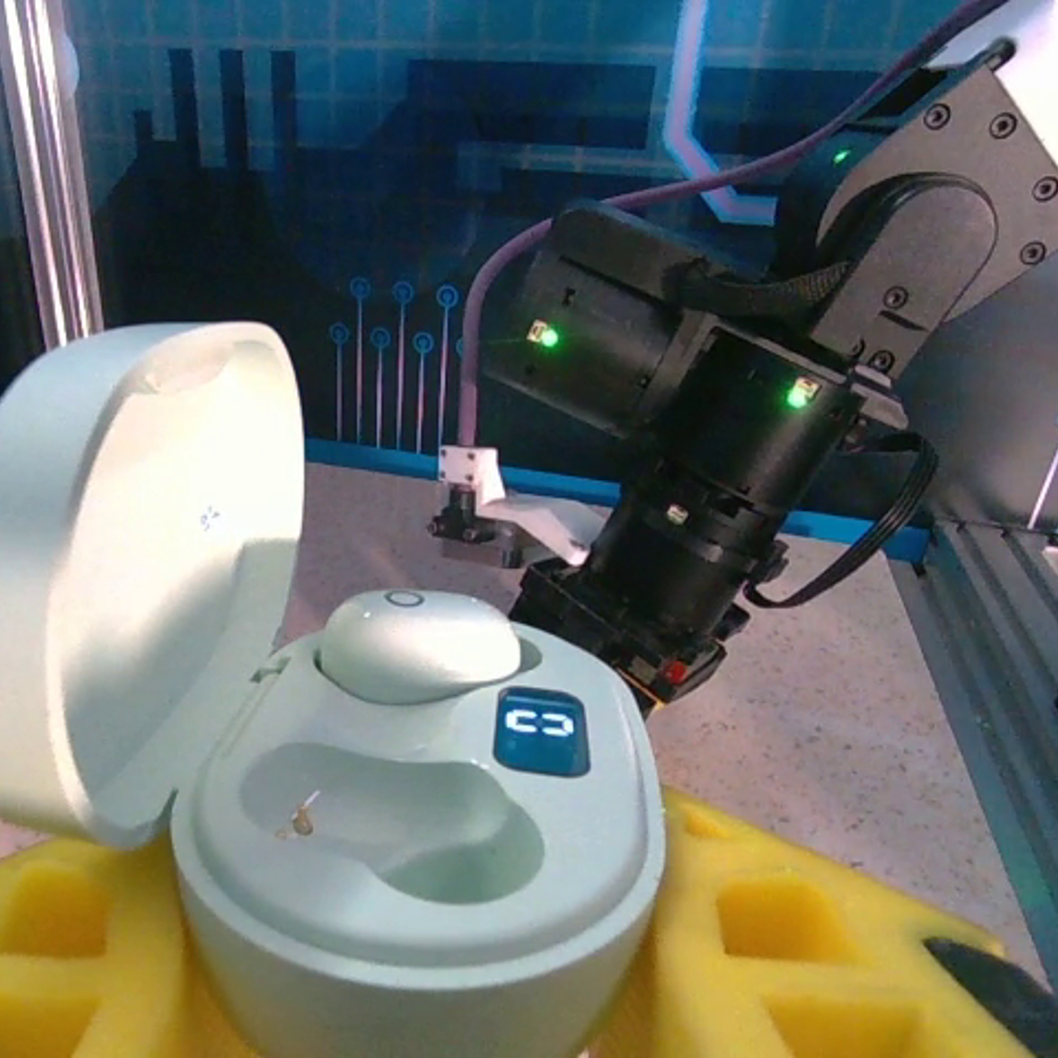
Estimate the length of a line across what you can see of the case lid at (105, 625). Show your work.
Real size ≈ 4.0 cm
Edges: (64, 831), (166, 324)
Size in pixels = sqrt((166 - 64)^2 + (831 - 324)^2) = 517 px
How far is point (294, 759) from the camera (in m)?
0.08
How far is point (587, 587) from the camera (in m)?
0.32
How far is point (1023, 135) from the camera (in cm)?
23.5
